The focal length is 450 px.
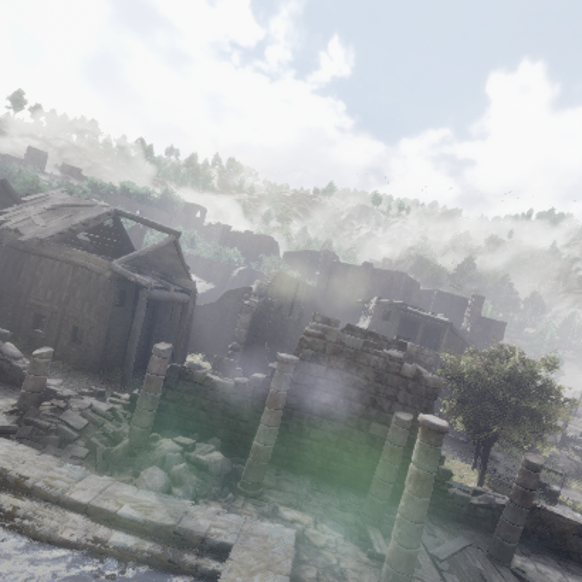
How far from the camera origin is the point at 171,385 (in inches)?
598

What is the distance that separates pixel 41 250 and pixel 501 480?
30.7 meters

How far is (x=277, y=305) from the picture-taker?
1724 inches

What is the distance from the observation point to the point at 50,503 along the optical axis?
9.50 metres

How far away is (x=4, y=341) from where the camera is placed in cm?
1649

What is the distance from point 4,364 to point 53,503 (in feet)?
27.4

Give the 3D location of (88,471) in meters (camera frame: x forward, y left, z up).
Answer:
(10.69, 4.82, -4.37)

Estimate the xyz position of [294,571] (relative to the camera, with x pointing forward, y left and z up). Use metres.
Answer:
(9.04, -0.08, -5.89)

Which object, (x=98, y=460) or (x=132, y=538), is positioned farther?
(x=98, y=460)

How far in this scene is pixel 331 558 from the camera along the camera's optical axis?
9.95 meters

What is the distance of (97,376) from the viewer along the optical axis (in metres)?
22.7

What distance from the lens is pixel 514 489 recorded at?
1163 cm

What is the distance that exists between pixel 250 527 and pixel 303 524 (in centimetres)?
185

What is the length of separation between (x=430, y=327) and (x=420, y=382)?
29.6 meters

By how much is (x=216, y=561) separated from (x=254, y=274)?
171 ft

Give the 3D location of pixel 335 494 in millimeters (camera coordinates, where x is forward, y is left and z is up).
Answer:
(13602, -1407, -6387)

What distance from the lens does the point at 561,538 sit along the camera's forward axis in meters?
13.7

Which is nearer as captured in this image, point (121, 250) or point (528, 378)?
point (528, 378)

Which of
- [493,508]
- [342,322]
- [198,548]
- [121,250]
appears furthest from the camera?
[342,322]

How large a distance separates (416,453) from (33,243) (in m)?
24.1

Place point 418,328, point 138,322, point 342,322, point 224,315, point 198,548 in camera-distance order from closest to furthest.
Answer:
point 198,548 < point 138,322 < point 224,315 < point 418,328 < point 342,322

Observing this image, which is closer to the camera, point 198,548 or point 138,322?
point 198,548

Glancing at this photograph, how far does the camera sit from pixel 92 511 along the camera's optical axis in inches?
369
